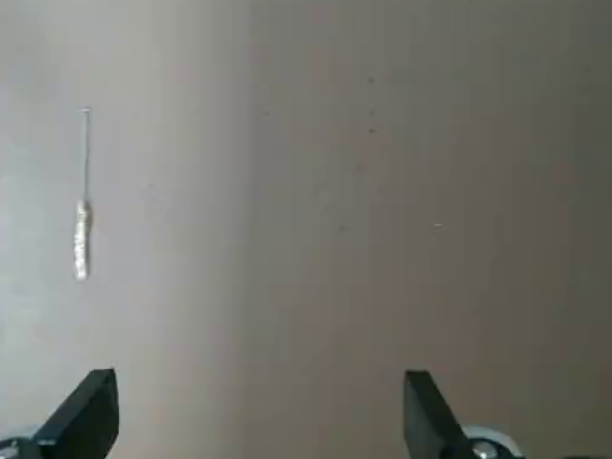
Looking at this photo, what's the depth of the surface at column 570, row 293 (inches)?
23.0in

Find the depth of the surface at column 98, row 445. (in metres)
0.127m

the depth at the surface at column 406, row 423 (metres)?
0.137m

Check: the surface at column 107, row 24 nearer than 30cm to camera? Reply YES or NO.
NO

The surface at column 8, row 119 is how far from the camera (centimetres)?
52.6cm

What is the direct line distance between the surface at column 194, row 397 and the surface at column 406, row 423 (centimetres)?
49.4cm

